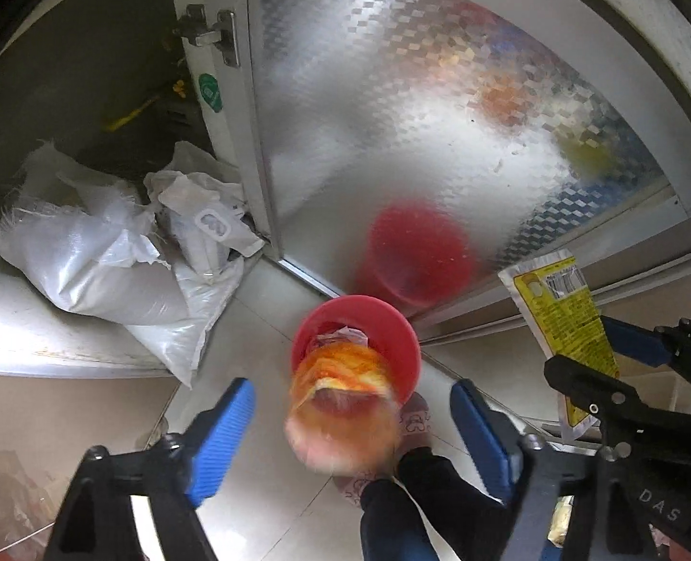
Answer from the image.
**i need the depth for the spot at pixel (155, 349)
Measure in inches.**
Approximately 19.6 inches.

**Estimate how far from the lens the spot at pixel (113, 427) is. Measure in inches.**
Approximately 14.1 inches.

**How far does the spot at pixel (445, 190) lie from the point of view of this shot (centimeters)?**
Approximately 22.6 centimeters.

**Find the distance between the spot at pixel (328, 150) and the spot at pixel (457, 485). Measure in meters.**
Approximately 0.621 meters.

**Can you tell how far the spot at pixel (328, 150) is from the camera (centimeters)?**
Approximately 26.7 centimeters.

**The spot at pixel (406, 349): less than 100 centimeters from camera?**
Yes.

